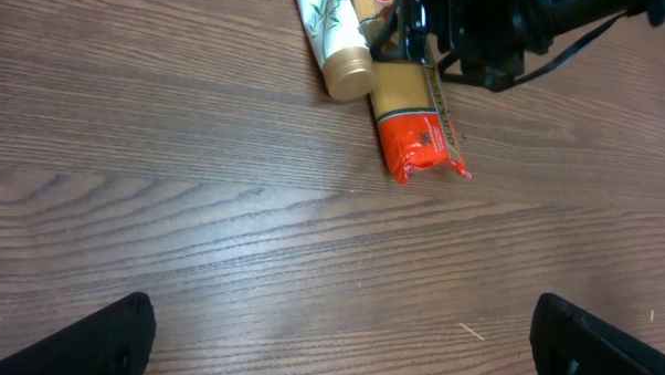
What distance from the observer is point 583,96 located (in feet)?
1.666

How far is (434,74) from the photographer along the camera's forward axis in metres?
0.369

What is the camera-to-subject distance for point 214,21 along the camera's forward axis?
32.3 cm

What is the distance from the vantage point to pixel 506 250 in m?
0.384

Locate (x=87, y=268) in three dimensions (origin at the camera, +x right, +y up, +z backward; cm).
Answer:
(-16.6, -5.5, -24.4)

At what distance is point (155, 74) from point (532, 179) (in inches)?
16.40

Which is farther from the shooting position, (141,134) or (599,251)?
(599,251)

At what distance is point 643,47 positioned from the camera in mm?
611

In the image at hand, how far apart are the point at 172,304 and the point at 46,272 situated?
0.266 ft

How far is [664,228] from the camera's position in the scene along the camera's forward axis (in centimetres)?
50.1

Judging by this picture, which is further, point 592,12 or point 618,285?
point 618,285

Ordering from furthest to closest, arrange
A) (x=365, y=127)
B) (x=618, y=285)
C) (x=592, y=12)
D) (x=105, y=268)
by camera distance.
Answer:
(x=618, y=285)
(x=365, y=127)
(x=105, y=268)
(x=592, y=12)

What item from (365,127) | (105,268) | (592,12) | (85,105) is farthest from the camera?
(365,127)

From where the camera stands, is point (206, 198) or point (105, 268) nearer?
point (105, 268)

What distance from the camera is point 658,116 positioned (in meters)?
0.571

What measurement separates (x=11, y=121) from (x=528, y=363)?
490 mm

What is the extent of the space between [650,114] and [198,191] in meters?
0.687

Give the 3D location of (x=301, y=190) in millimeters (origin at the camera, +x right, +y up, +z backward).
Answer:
(-27, -3, -314)

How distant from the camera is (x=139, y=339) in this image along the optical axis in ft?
0.296

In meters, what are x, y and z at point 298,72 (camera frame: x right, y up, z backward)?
(-0.032, 0.110, -0.342)

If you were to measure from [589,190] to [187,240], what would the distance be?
0.485 meters

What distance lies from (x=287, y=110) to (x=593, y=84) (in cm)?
48.1

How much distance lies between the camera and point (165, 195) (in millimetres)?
273
